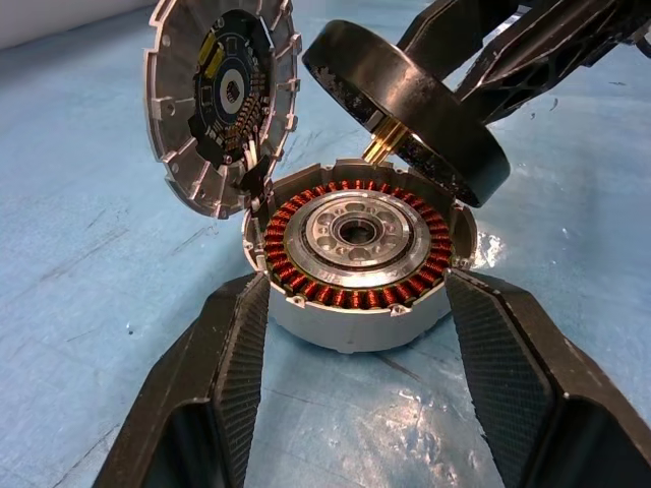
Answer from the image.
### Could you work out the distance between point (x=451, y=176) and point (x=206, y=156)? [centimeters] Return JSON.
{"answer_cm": 7.4}

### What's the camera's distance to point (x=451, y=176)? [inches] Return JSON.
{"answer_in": 4.6}

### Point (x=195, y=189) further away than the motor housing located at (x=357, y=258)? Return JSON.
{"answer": false}

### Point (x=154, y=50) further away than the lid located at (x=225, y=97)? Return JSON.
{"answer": false}

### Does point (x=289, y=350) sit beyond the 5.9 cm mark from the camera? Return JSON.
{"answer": true}

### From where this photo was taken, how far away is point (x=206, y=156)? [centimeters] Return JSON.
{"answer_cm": 12.4}

